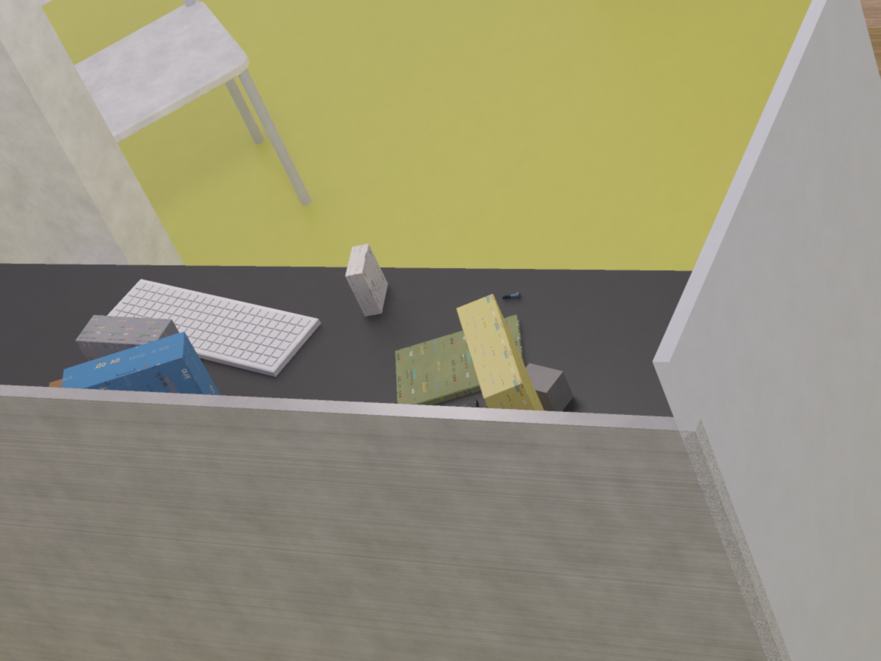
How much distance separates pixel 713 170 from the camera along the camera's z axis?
16.432 feet

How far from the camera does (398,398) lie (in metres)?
3.33

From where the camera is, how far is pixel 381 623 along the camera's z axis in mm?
2962

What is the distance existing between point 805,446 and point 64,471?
40.78 inches

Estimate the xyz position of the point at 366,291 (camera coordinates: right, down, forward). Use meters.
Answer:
(-0.121, -0.064, 3.491)

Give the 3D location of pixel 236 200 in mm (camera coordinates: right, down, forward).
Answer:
(-539, -342, 5613)

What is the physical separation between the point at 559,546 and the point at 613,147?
2.66 meters

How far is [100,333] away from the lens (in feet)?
11.02

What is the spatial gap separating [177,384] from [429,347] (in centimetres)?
45.1

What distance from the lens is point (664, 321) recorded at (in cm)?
326.5

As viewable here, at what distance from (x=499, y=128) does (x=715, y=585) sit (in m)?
2.96

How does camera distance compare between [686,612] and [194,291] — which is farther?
[194,291]

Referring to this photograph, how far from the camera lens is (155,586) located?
3.13 metres

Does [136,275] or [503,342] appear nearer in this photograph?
[503,342]

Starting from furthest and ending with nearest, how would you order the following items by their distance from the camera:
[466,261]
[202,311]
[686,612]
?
[466,261]
[202,311]
[686,612]

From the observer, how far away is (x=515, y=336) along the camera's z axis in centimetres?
334.3

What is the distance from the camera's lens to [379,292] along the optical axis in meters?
3.53
